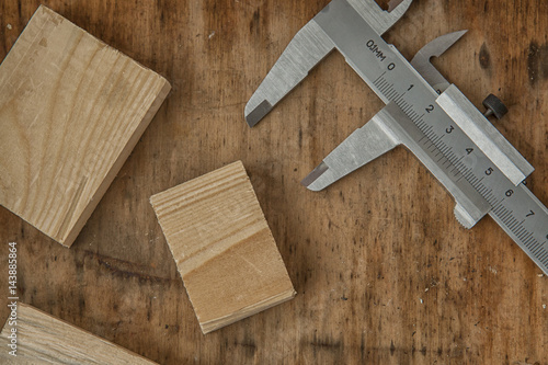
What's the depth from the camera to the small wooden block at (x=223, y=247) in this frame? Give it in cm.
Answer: approximately 25.6 cm
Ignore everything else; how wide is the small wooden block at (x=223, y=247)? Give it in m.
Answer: approximately 0.034 m
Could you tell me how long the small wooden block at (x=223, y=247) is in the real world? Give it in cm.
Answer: approximately 5.0 cm
